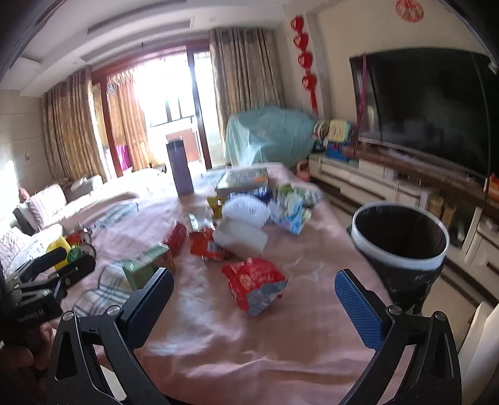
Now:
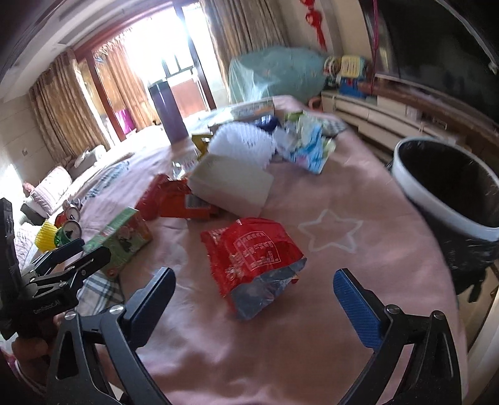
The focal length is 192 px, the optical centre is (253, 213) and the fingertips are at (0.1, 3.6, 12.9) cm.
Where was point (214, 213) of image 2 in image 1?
[226, 256]
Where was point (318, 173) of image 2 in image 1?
[297, 234]
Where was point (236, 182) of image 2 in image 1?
[245, 237]
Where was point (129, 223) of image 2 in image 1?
[163, 256]
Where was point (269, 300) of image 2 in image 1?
[265, 305]
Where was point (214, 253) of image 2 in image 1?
[234, 277]
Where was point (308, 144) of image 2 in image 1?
[292, 214]
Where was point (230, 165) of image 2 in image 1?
[240, 225]
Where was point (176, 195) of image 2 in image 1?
[202, 242]
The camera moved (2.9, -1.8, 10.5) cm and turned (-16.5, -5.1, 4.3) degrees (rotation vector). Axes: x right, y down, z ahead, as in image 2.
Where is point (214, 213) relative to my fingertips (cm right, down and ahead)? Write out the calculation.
In image 1: (226, 256)
Lens distortion: small
With the camera's turn undone = (226, 256) rotated by (16.5, 5.1, -4.3) degrees = (245, 201)
Shift in x = 245 − 214 = 31 px
Pixels from centre = 245 − 253 = -8 px
Depth = (focal length × move right − pixels from centre × move ahead) ÷ shift = (192 × 2.9 − (-8) × 10.5) ÷ 31 = (556.8 − (-84)) ÷ 31 = 640.8 ÷ 31 = 20.7 cm
Right of the camera = (x − centre x) × depth ÷ focal length = (214 − 253) × 20.7 ÷ 192 = -4.2 cm
Down from the camera = (y − centre y) × depth ÷ focal length = (213 − 213) × 20.7 ÷ 192 = 0.0 cm
From the fingertips = (right, down, depth) − fingertips = (-4.2, 0.0, 20.7) − (0.1, 3.6, 12.9) = (-4.3, -3.6, 7.8) cm
Between the fingers? no
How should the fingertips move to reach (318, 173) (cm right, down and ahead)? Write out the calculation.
In image 1: (297, 234)
Lens distortion: small
With the camera's turn undone = (297, 234) rotated by (16.5, 5.1, -4.3) degrees = (316, 174)
Shift in x = 316 − 318 = -2 px, too small to triangulate
Depth by eye ≈ 22.3 cm
Right of the camera ≈ 8.0 cm
Down from the camera ≈ -5.0 cm
From the fingertips = (right, down, depth) − fingertips = (8.0, -5.0, 22.3) − (0.1, 3.6, 12.9) = (7.9, -8.6, 9.4) cm
Between the fingers? no
